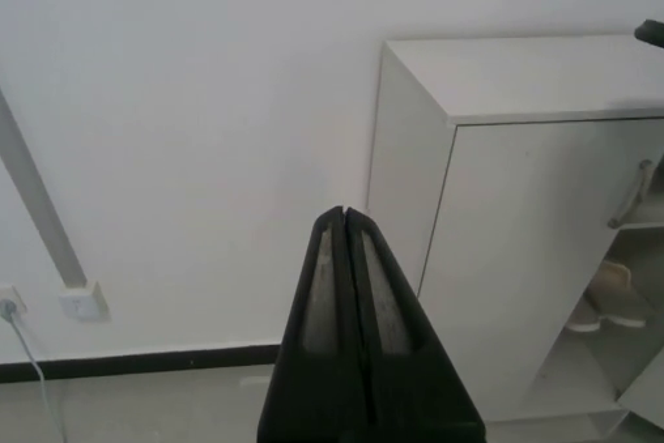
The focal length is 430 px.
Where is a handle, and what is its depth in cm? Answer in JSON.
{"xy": [638, 195], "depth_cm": 36.4}
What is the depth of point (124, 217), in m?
0.570
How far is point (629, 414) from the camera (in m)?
0.747
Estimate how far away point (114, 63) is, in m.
0.456
